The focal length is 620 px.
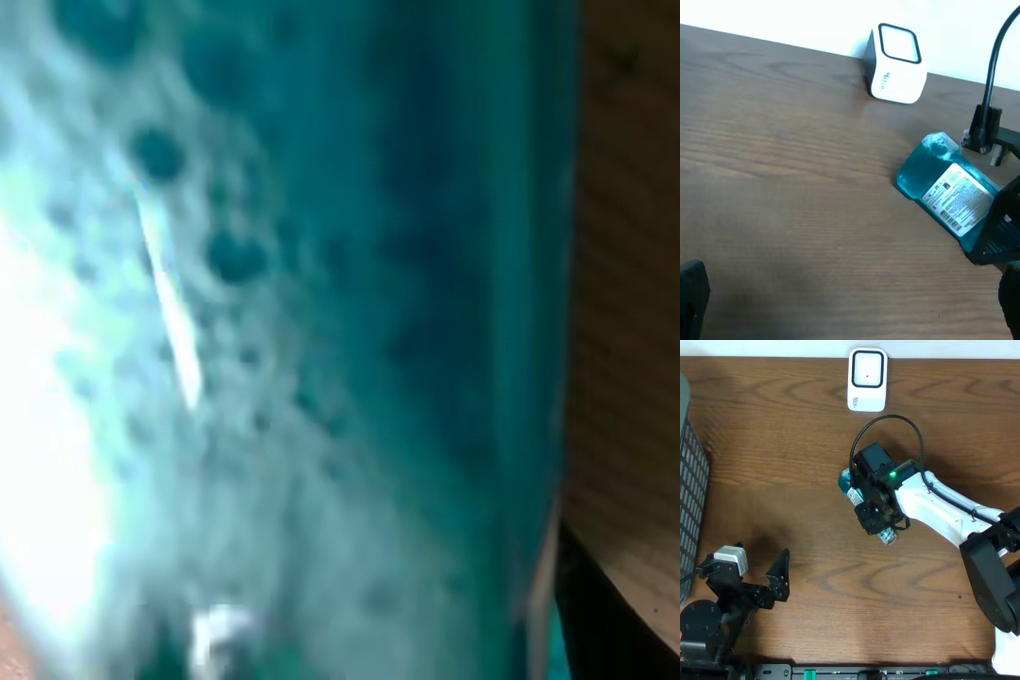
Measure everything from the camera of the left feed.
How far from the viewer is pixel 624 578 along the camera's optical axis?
9.3 cm

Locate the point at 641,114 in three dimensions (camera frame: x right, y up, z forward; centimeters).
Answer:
(3.7, 2.8, 7.3)

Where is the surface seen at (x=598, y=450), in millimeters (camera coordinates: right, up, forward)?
(38, -16, 87)

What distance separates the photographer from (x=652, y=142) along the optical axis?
0.073 metres

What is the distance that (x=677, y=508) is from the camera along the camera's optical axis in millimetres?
88

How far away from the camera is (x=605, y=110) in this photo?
0.073 m

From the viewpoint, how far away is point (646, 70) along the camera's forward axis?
0.071 metres

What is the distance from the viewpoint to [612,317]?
81 mm

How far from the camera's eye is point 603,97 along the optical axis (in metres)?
0.073

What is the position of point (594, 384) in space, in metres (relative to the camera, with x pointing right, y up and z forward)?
(0.036, -0.006, 0.084)

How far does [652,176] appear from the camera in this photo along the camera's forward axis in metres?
0.075

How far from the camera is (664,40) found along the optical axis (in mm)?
70
